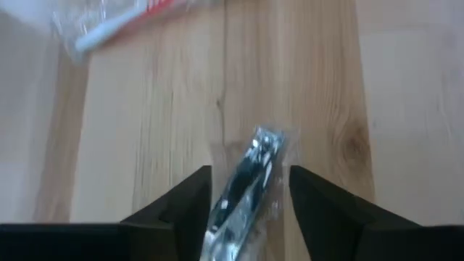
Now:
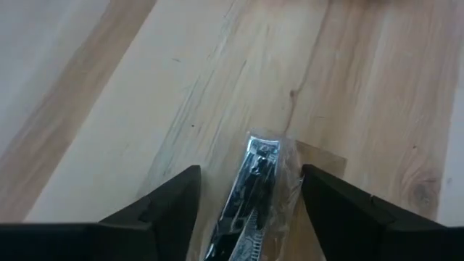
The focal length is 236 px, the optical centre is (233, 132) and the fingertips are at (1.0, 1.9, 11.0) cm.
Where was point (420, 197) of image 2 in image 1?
[353, 150]
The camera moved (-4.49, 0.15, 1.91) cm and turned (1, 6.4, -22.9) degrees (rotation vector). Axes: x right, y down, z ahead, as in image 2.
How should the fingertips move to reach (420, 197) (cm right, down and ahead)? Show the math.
In image 1: (353, 150)
Lens distortion: small
Corrected for the turn = (353, 150) rotated by (-1, -6.4, 22.9) degrees = (306, 191)
Parallax in x = 306 − 420 = -114 px
Pixels from centre = 306 − 233 = 73 px
Depth = (focal length × move right − pixels from centre × move ahead) / parallax = (236 × (-4.49) − 73 × 1.91) / (-114) = (-1059.64 − 139.43) / (-114) = -1199.07 / (-114) = 10.5 cm
Right of the camera ≈ 8.5 cm
Down from the camera ≈ 2.9 cm
From the fingertips = (right, down, depth) − fingertips = (8.5, 2.9, 10.5) − (1.0, 1.9, 11.0) = (7.5, 1.0, -0.5) cm
Would the fingertips close on that exact spot? no
